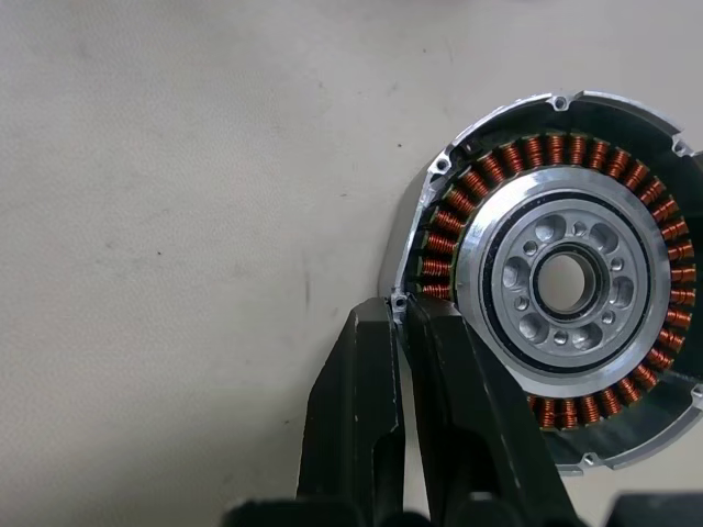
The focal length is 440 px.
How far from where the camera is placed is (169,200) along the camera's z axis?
100 millimetres

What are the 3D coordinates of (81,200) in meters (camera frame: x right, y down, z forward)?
(-0.058, -0.013, 0.094)

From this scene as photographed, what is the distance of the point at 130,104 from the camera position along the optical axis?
3.85 inches

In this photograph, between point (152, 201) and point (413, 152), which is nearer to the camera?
point (152, 201)

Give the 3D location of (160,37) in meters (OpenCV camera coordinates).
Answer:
(-0.043, -0.051, 0.100)

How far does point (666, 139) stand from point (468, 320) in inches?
2.63

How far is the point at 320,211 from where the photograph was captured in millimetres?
115

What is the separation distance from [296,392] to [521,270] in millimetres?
64

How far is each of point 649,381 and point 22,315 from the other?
14.6 cm

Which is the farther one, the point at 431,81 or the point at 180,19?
the point at 431,81

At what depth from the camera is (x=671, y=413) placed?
10.7 cm

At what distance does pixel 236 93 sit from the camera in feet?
0.351

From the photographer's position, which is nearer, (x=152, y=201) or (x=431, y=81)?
(x=152, y=201)

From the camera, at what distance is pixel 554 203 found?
0.339 ft

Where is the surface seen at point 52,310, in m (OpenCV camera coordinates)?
(-0.061, 0.011, 0.088)

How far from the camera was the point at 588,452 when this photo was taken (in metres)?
0.101

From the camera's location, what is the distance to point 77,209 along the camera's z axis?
9.3 cm

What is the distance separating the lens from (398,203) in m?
0.126

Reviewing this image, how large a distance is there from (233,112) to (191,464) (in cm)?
8.4

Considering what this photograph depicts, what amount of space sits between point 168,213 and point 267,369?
4.4 cm

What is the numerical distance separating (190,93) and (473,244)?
0.076 meters
